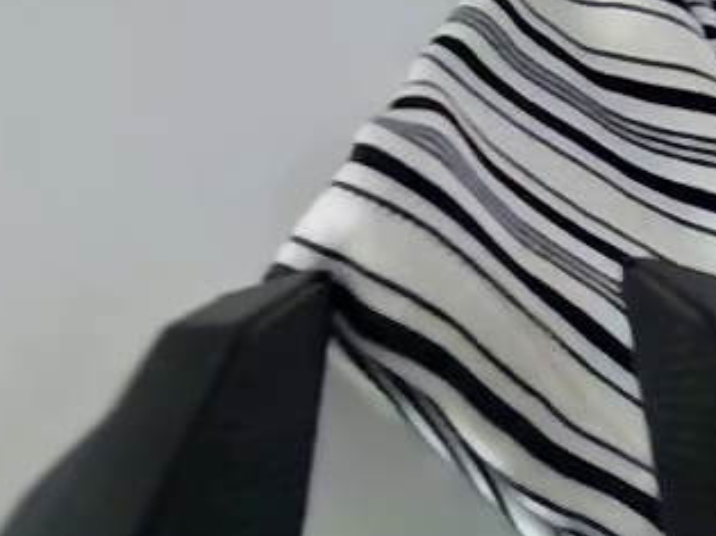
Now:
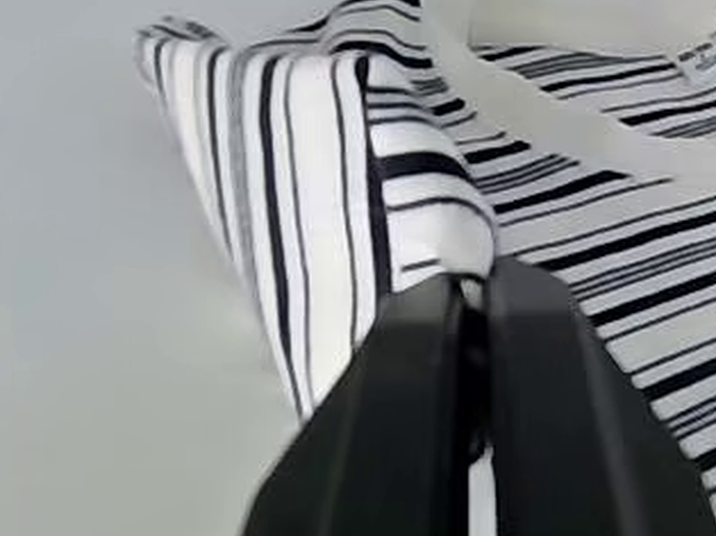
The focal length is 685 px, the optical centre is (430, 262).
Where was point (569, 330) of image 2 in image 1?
on the gripper
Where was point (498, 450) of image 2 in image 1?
on the gripper
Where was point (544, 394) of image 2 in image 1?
on the gripper
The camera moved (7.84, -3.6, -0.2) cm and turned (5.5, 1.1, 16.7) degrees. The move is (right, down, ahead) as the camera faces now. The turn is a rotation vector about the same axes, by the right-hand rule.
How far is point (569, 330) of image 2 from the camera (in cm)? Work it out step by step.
Same point in image 1: it moves with the camera, so can't triangulate
Estimated depth: about 7.6 cm
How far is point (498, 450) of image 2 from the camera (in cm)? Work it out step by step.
Same point in image 1: it moves with the camera, so can't triangulate
Estimated depth: about 6.3 cm
